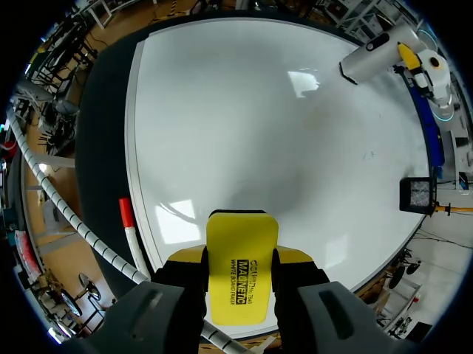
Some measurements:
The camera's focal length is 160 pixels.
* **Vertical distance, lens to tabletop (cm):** 17
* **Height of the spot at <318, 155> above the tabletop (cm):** 0
